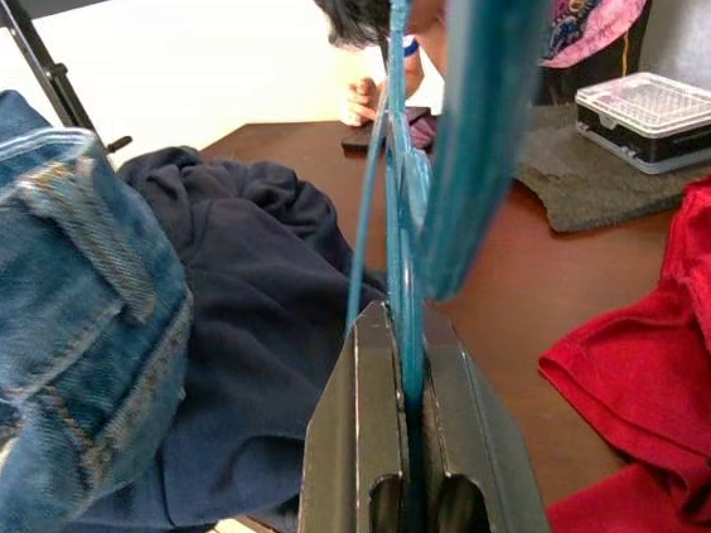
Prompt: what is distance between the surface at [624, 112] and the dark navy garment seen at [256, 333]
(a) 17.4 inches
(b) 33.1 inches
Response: a

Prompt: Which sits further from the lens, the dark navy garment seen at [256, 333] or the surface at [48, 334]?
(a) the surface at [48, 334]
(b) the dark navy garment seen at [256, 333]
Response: b

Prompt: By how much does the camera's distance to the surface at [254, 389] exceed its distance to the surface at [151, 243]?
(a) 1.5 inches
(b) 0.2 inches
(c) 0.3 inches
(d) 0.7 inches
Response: a

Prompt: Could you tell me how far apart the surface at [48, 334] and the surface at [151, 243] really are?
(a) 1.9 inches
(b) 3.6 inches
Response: a

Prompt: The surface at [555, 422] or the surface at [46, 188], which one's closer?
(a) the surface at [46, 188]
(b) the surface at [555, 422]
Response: a

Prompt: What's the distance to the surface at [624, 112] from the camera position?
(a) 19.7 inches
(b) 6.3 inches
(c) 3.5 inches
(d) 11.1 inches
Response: a

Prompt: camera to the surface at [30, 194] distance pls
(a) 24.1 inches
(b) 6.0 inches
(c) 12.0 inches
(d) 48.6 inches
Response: b

